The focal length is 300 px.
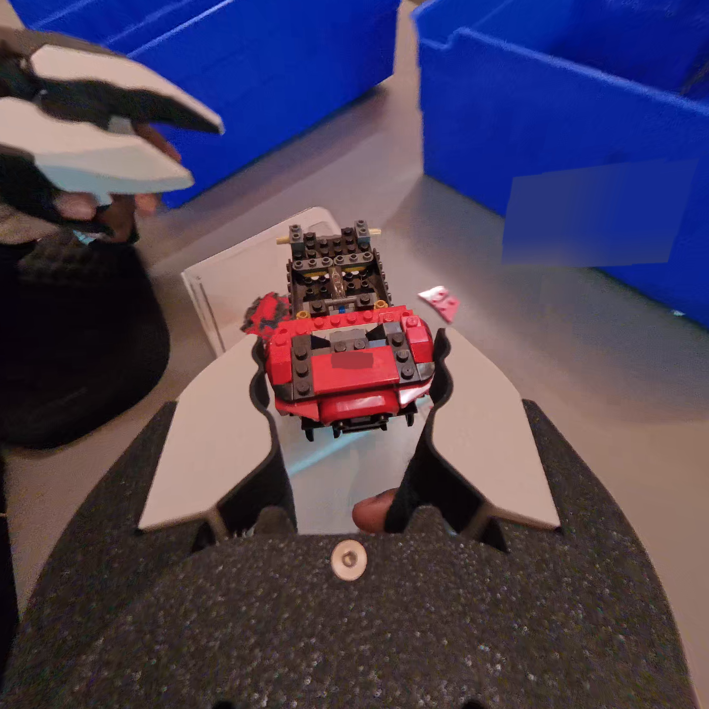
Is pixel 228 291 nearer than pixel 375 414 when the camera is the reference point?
No

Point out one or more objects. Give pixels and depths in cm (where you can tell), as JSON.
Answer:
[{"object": "small pinkish-red plate", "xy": [439, 301], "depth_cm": 21.8}, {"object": "part-built lego car", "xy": [347, 357]}]

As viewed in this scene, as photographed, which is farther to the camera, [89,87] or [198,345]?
[198,345]

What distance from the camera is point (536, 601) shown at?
4.5 centimetres

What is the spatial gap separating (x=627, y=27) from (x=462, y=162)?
19.2 centimetres

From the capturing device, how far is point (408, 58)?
0.33 meters

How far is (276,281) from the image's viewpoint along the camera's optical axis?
0.24 metres

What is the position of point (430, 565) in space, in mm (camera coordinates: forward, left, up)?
(49, -12, -35)

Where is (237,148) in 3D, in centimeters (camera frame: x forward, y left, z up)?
(27.1, 10.7, 18.8)

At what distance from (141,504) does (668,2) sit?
44.2cm

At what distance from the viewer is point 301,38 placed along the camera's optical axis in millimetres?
233

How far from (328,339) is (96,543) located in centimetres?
9.6

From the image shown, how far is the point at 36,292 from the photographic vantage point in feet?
0.76

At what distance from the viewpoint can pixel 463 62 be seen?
0.17 m

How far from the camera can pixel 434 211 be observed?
0.823 ft

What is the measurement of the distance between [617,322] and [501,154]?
0.14 m

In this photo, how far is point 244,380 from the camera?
9.5cm

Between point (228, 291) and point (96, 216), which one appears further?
point (228, 291)
